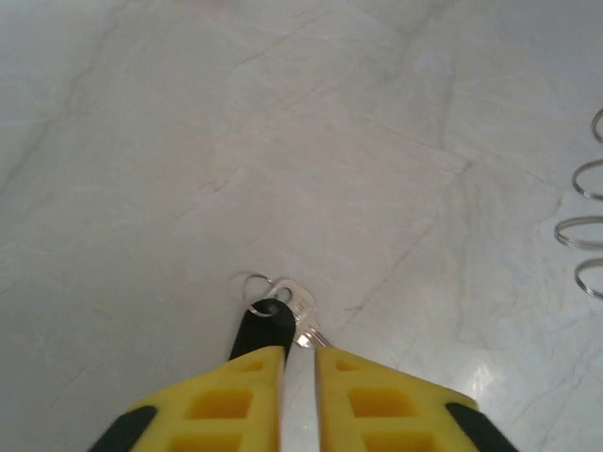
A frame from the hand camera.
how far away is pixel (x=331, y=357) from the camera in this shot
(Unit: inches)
3.3 inches
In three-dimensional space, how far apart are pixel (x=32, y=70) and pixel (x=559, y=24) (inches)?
11.5 inches
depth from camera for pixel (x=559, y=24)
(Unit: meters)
0.229 meters
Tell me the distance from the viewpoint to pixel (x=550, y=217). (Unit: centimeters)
19.2 centimeters
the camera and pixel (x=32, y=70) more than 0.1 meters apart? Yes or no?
Yes
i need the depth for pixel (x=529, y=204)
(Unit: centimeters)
19.1 centimeters
